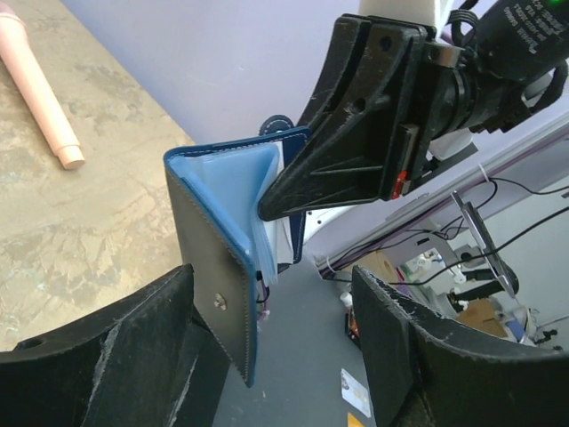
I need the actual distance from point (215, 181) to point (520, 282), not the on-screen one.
About 294.2 centimeters.
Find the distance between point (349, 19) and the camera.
About 19.6 centimeters.
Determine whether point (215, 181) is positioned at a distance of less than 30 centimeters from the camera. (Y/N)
Y.
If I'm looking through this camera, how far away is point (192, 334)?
About 44.3 centimeters.
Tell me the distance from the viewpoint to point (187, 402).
About 38.4 centimeters.
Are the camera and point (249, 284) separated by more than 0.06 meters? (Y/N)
Y.
